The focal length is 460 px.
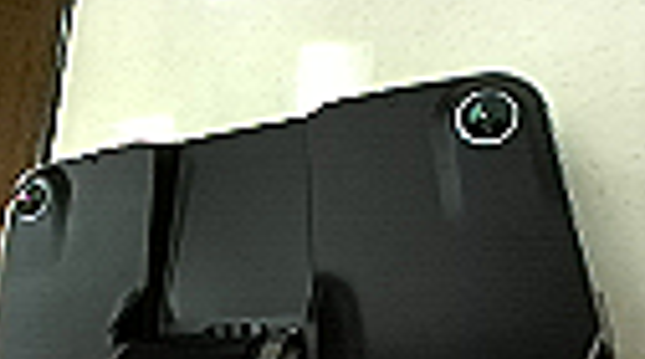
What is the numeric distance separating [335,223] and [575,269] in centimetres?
21.4

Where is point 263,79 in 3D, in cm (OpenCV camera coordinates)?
(-10.8, -18.2, 84.7)

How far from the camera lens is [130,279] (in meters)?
0.515

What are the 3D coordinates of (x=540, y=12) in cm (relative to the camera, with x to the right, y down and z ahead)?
(33.6, -25.8, 75.0)

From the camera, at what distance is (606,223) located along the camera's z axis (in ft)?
2.175

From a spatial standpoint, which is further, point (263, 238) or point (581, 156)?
point (581, 156)

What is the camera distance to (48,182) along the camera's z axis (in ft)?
1.861

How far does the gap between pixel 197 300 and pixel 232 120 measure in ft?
1.356

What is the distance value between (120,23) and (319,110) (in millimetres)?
659

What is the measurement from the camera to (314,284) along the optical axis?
44.9 cm

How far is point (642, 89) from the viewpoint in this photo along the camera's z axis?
2.271ft

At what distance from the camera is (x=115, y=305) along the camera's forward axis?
505 mm

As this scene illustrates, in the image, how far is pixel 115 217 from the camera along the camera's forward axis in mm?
546

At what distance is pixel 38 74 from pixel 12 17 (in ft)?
0.588

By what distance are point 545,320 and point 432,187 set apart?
0.494 ft

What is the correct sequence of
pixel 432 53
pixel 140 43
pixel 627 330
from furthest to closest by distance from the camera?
pixel 140 43 → pixel 432 53 → pixel 627 330

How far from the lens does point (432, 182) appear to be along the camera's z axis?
0.458 metres

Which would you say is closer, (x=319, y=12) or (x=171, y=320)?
(x=171, y=320)

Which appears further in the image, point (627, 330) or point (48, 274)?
point (627, 330)

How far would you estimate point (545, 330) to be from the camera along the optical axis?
395 mm

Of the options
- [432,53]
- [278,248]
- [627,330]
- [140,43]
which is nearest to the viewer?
[278,248]

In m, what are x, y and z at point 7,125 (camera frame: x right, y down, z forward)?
(-0.691, -0.118, 0.982)

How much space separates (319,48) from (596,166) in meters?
0.472
